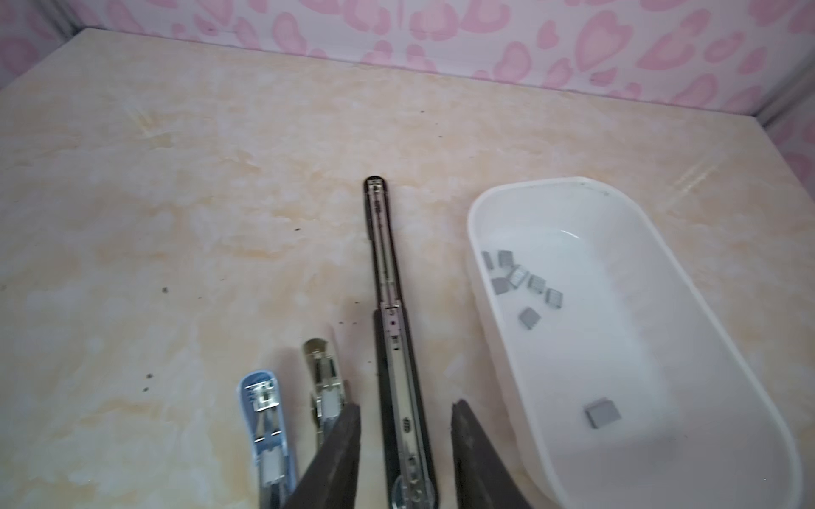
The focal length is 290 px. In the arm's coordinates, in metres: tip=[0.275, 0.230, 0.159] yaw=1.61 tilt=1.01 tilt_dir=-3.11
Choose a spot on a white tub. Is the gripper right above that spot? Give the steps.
White tub: pixel (697, 448)
Where the gripper would land: (400, 429)
Gap right in the image ≈ 0.227 m
Gap up in the image ≈ -0.014 m
Image right, in the arm's axes = (cos(yaw), sin(yaw)) = (cos(1.61), sin(1.61)) = (-0.039, 0.999)
Image up, in the arm's axes = (-sin(yaw), cos(yaw)) = (-0.999, -0.039)
Move = gap right × image right + gap up × image up = 0.227 × (-0.039, 0.999) + (-0.014) × (-0.999, -0.039) = (0.005, 0.227) m
Goal = tip + move = (0.275, 0.230) + (0.005, 0.227) = (0.280, 0.457) m
Length of the move = √(0.005² + 0.227²) = 0.227 m
Lined up (within 0.02 m)? 0.227 ≥ 0.02, so no
